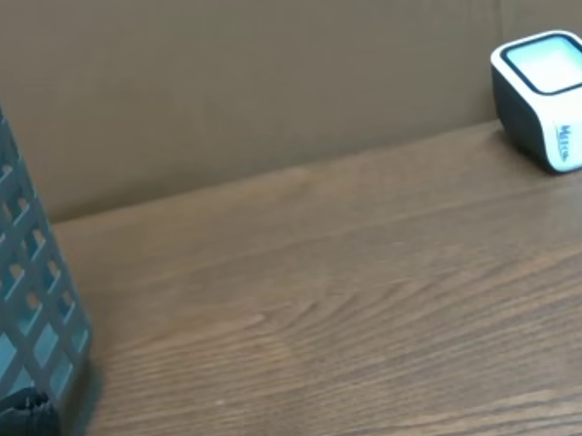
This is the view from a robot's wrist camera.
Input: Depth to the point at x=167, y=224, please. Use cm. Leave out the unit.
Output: 59.6
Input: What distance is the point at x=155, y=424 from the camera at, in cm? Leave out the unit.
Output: 34.8
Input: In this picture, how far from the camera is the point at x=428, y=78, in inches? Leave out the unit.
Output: 22.9
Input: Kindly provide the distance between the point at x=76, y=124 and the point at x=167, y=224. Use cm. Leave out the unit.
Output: 16.5
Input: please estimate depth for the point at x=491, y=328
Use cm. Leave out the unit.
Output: 32.9
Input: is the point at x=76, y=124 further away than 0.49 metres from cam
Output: Yes.
